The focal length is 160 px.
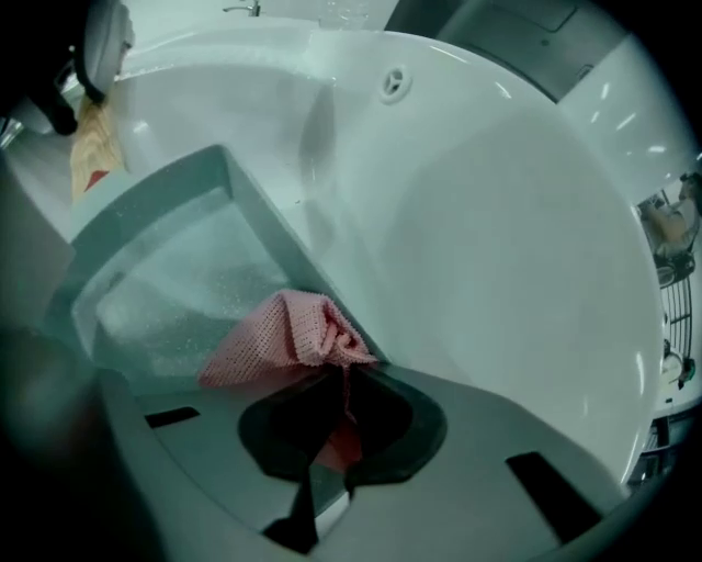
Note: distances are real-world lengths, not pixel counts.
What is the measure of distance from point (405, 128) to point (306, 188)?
0.107 meters

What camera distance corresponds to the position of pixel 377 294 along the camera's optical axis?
109 mm

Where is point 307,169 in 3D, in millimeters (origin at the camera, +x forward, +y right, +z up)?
(146, -42, 108)

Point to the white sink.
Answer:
(493, 243)

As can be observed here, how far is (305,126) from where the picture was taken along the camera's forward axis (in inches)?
5.31

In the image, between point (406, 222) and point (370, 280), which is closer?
point (406, 222)

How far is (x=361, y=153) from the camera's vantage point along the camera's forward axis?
0.318 feet

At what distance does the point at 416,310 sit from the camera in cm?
9.1

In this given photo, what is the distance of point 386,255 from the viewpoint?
3.90 inches

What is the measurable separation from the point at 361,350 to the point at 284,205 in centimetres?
13.8

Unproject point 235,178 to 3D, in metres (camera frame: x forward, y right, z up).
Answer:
(0.079, -0.068, 0.060)

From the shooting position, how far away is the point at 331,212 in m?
0.135

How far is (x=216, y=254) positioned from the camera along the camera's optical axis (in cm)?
8.6

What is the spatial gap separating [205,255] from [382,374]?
125 mm

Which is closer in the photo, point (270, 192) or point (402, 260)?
point (402, 260)

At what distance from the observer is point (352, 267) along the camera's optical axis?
12.5cm

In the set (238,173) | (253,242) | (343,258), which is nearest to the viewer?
(238,173)

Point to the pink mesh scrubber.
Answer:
[287, 335]

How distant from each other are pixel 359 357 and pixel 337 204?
11.6 cm
